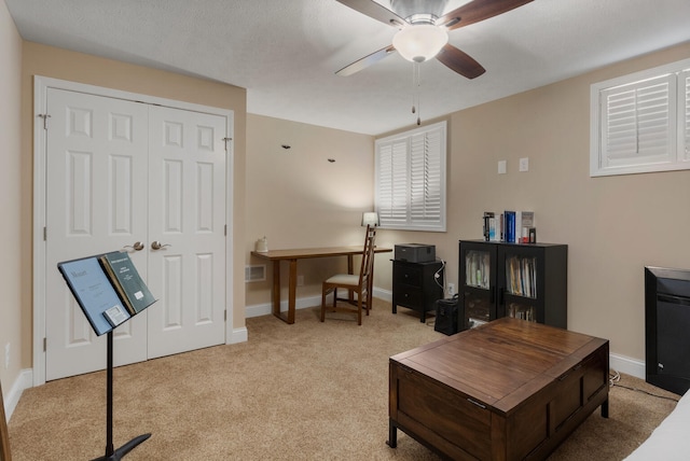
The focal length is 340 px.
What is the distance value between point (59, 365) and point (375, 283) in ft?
11.9

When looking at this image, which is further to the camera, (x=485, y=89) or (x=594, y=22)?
(x=485, y=89)

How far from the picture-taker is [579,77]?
2.86 metres

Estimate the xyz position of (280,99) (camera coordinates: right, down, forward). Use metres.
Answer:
(-0.66, -1.34, 3.50)

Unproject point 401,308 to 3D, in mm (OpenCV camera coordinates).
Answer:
(737, 1018, 4441)

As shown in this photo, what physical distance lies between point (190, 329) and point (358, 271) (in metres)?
2.42

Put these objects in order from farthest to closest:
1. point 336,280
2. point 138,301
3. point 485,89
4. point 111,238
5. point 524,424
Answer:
point 336,280, point 485,89, point 111,238, point 138,301, point 524,424

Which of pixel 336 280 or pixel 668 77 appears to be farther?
pixel 336 280

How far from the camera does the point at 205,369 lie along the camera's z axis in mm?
2639

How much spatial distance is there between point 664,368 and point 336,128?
402 centimetres

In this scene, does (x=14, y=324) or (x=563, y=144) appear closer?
(x=14, y=324)

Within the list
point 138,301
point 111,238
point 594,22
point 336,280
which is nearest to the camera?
point 138,301

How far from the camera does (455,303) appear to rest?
11.6 feet

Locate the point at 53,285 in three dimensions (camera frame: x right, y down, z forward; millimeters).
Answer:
(-2097, 399, 2453)

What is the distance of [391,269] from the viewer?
4809 mm

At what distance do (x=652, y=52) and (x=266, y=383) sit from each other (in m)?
3.64

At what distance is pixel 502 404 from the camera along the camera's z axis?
1.32m

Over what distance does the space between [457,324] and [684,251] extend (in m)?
1.82

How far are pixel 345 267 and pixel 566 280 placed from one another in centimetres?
267

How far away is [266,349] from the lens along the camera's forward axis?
10.0ft

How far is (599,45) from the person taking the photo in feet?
7.70

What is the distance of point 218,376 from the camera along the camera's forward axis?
253 centimetres

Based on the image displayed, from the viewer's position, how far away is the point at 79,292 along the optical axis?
1.39 meters
